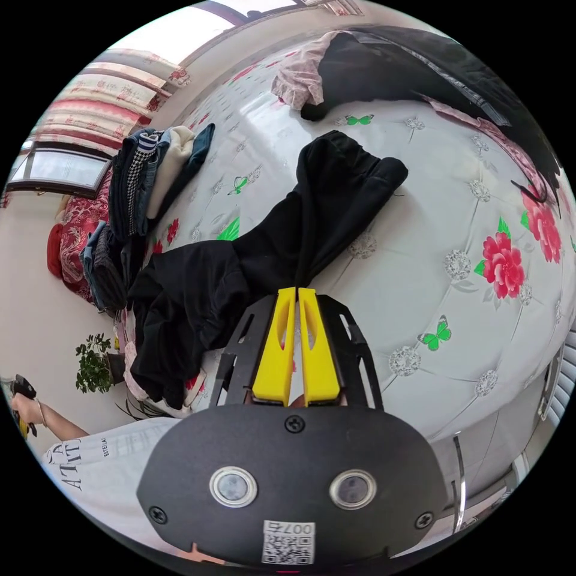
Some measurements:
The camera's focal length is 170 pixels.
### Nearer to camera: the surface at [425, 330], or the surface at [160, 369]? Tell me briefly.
Pretty sure it's the surface at [425, 330].

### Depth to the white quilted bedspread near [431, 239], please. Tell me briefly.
Close to 19.6 cm.

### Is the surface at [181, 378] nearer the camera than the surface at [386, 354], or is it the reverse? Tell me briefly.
I'd say the surface at [386, 354].

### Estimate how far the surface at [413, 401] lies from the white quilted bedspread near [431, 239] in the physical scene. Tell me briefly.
Somewhere around 25.3 cm.

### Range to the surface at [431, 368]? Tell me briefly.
Maybe 18.5 cm.

